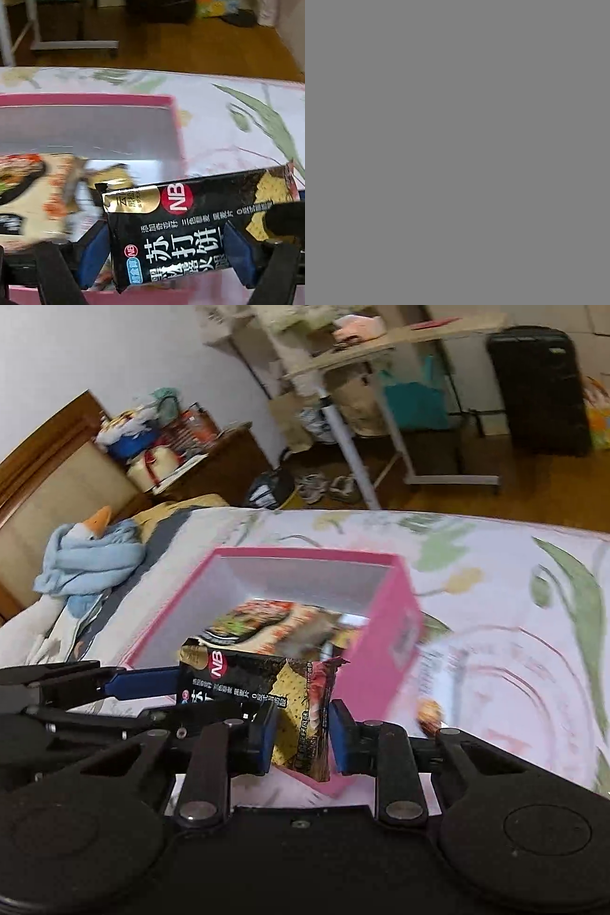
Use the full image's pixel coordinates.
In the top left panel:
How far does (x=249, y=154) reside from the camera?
0.423 m

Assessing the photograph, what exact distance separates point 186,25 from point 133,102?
4.478ft

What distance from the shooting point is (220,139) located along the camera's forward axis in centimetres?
43.5

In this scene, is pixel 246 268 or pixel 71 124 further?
pixel 71 124

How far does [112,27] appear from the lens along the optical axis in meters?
1.466

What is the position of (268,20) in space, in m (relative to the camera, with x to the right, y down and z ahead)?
(0.658, -0.757, 1.611)

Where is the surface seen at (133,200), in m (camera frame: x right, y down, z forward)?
(-0.010, 0.023, 0.154)

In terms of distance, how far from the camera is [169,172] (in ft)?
1.226

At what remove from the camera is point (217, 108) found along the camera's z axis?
480mm

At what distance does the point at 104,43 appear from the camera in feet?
4.167

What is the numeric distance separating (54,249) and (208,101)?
1.411 feet

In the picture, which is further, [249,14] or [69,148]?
[249,14]

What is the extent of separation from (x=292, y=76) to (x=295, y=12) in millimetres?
370

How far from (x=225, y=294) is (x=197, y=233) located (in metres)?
0.180

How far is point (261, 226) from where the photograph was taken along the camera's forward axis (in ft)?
0.520

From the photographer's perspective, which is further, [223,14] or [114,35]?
[223,14]

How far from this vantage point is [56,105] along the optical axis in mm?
326
